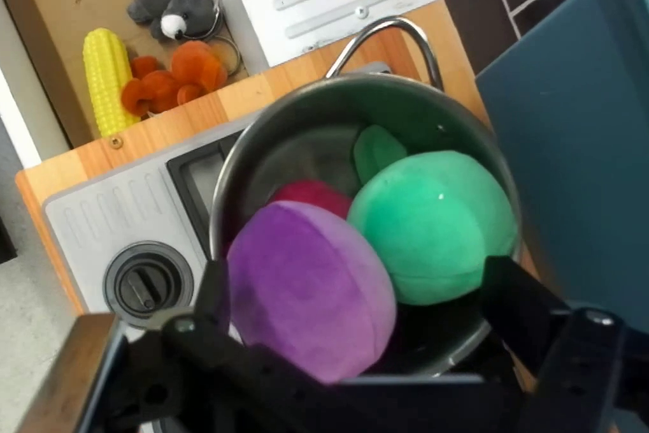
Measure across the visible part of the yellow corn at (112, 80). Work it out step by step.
True span ≈ 3.1 cm
Opposite edges: (88, 84), (131, 77)
Span in pixels = √((131 - 88)² + (84 - 77)²) = 44 px
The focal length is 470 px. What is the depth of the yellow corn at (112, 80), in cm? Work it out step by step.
Depth = focal length × true span / span in pixels = 470 × 3.1 / 44 = 33.1 cm
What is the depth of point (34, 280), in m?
0.847
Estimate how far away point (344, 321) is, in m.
0.148
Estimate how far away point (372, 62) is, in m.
0.286
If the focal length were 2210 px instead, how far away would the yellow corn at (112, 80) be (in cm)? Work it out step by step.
Depth = focal length × true span / span in pixels = 2210 × 3.1 / 44 = 155.7 cm
